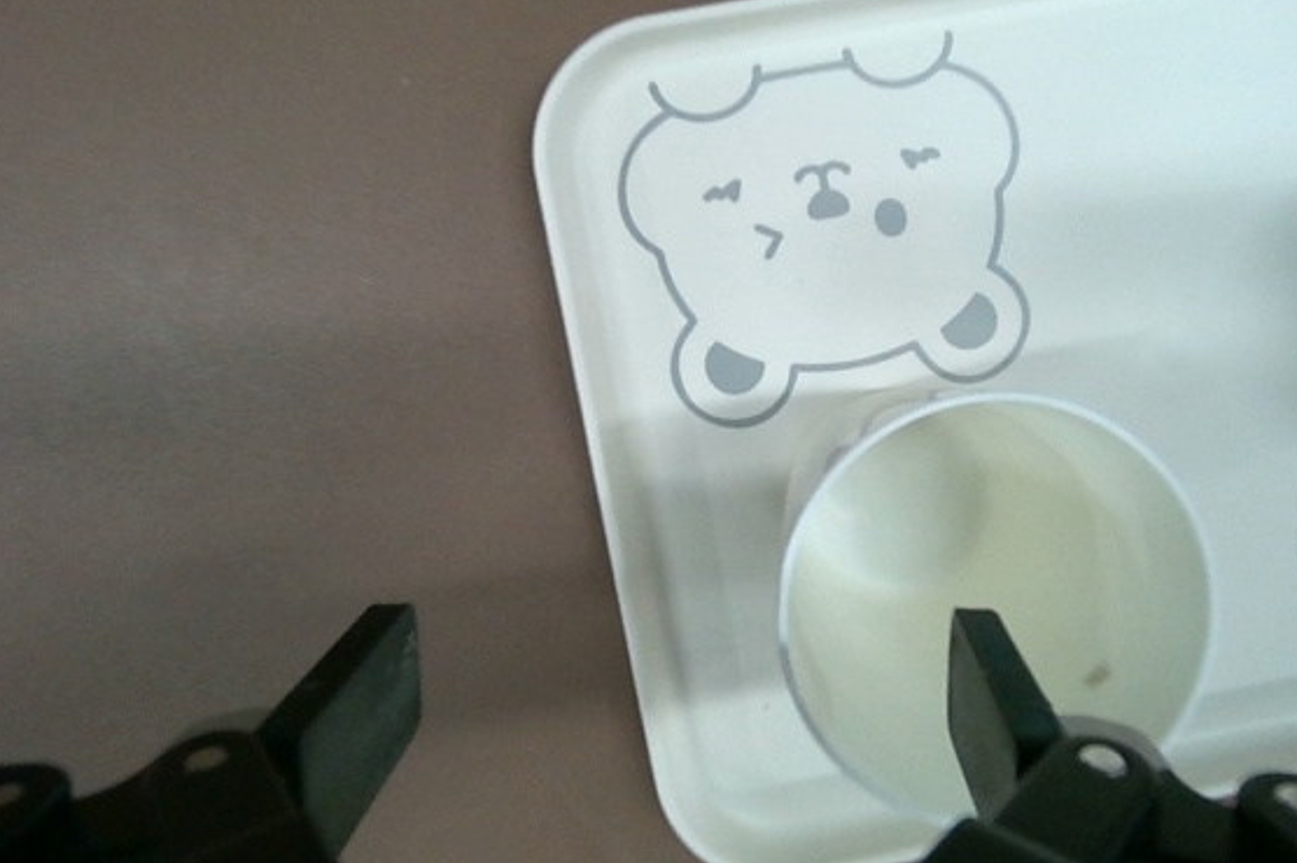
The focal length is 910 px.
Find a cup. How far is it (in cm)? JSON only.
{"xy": [936, 504], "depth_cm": 23.5}
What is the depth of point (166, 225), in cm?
22.9
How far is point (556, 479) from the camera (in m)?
0.235
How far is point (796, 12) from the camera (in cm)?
22.9
